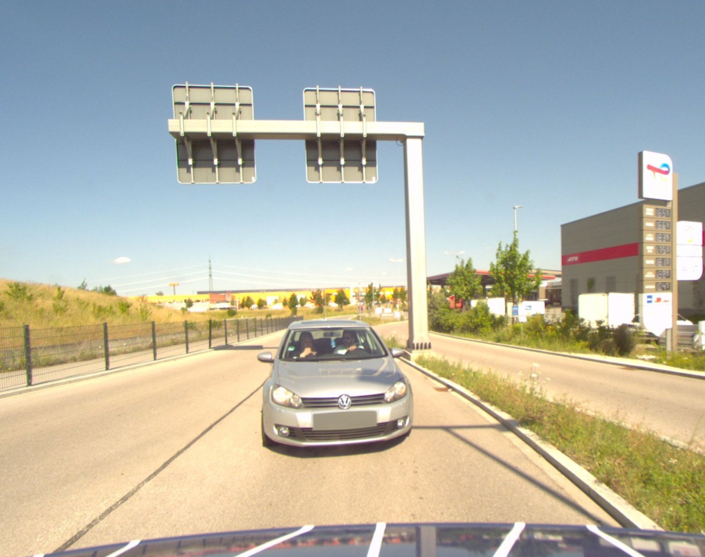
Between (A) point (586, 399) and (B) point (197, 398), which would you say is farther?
(B) point (197, 398)

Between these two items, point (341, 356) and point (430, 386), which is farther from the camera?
point (430, 386)

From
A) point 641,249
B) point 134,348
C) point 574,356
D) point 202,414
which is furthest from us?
point 134,348

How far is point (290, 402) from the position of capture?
4.21 metres

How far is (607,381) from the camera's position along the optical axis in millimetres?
8862

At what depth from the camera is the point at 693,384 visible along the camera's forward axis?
809 centimetres

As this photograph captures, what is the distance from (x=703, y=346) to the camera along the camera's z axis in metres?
11.4

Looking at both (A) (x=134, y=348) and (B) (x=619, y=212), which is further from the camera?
(B) (x=619, y=212)

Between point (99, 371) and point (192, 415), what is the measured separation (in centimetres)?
858

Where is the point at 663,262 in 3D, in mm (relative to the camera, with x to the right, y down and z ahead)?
(9569, -483, 11995)

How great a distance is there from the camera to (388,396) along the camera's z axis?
14.6 feet

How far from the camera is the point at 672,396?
710cm

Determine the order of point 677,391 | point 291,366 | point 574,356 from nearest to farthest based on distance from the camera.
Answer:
point 291,366 < point 677,391 < point 574,356

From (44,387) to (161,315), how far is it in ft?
102

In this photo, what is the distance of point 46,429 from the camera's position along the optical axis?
638cm

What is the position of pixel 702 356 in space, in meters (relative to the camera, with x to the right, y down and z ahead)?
(9.64, 2.13, 10.41)

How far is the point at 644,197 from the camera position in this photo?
38.5 feet

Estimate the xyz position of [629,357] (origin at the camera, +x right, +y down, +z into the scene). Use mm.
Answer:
(8569, 2436, 11867)

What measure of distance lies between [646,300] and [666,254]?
1.80m

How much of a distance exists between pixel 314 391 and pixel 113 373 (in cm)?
1005

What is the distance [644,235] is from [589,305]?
9900 mm

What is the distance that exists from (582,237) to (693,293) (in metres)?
12.3

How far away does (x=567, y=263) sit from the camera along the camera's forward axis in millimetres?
39070
